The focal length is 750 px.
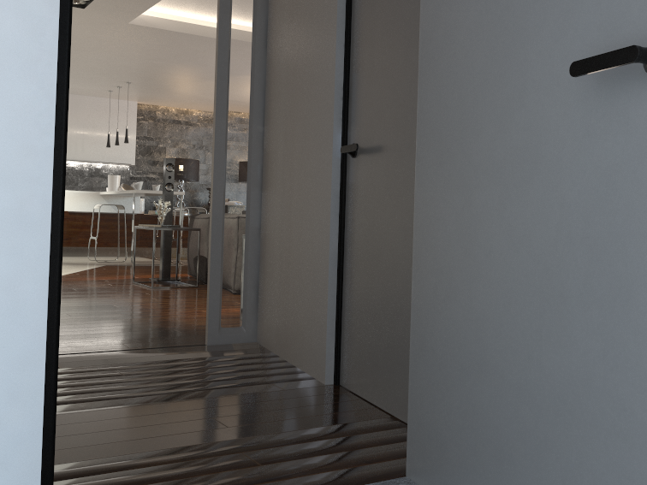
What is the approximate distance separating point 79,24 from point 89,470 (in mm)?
6208

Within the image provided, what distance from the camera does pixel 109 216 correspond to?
38.7ft

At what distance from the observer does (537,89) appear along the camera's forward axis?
150cm

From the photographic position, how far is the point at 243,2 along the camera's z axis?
4.06m

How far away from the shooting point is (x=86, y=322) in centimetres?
478

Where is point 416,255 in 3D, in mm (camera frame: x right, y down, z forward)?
(247, 34, 1992)

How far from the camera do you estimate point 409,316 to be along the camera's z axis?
2547 millimetres

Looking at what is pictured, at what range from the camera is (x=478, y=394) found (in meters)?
1.70

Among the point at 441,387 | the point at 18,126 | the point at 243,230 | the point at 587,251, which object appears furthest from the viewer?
the point at 243,230

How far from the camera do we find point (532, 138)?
4.98 feet

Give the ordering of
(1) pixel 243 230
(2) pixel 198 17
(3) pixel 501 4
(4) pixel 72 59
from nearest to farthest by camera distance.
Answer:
(3) pixel 501 4 < (1) pixel 243 230 < (2) pixel 198 17 < (4) pixel 72 59

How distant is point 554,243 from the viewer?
1.45 meters

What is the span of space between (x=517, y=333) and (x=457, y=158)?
0.47m

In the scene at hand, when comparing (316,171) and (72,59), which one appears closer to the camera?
(316,171)

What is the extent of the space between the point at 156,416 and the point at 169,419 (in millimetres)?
59

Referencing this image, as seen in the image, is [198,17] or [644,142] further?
[198,17]

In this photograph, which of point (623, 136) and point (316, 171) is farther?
point (316, 171)

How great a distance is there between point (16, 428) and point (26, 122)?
583 millimetres

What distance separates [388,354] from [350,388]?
1.28 feet

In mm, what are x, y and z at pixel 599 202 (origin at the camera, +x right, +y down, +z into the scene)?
(497, -72, 1329)

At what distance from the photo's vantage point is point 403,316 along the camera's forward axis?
8.50 ft

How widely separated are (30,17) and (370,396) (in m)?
1.86

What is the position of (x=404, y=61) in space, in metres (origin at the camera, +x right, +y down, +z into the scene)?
(0.29, -0.64, 2.61)
